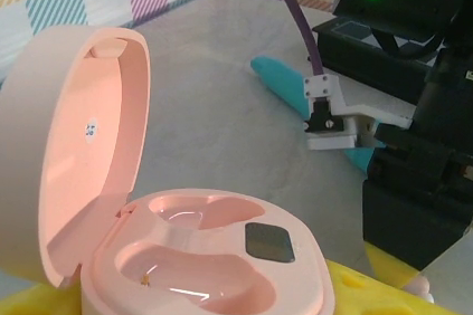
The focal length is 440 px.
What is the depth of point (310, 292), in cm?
6.5
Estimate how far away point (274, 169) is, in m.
0.39
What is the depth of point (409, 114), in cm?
46.3
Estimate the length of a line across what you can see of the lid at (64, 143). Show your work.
Physical span: about 3.9 cm
Endpoints: (33, 279), (91, 27)
Apparent span = sqrt((91 - 33)^2 + (279 - 27)^2) = 259 px
